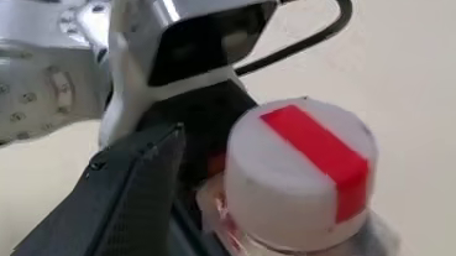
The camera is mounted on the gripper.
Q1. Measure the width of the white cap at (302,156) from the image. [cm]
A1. about 3.7 cm

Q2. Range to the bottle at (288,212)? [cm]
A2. about 11.6 cm

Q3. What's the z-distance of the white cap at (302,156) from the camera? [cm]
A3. about 12.1 cm

